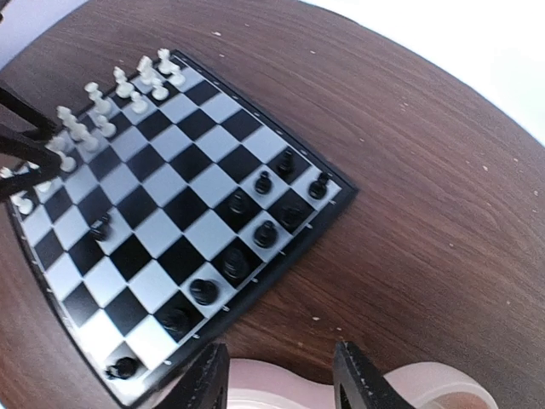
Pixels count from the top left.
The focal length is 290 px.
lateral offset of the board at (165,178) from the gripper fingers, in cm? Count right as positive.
-10.1
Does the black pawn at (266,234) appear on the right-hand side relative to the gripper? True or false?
False
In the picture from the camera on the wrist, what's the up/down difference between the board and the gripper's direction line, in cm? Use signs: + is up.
+0.9
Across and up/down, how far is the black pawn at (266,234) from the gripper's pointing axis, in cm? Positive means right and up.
(-1.0, -2.6)
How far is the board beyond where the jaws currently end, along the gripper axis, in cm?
17.0
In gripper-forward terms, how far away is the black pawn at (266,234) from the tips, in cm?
13.3
